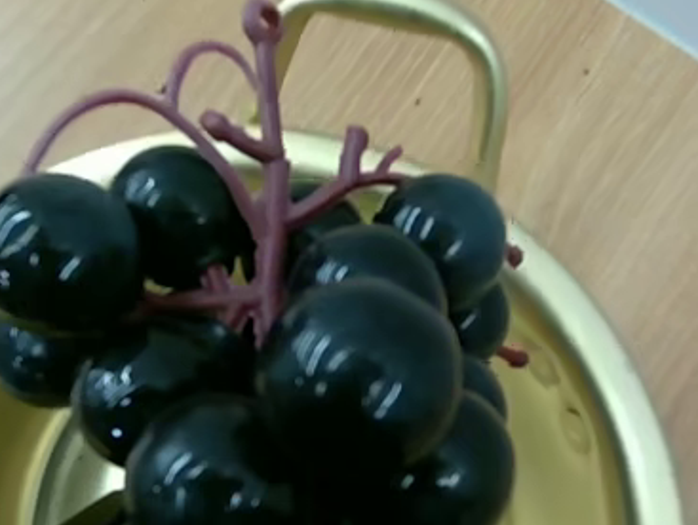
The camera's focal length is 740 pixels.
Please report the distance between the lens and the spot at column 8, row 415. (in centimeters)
17.1 centimeters.

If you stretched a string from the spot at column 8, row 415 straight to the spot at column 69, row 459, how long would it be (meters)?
0.026 meters.

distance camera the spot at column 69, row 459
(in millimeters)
190 millimeters.

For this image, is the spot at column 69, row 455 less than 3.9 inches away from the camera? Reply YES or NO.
NO.

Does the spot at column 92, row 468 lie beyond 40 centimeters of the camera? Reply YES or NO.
NO.

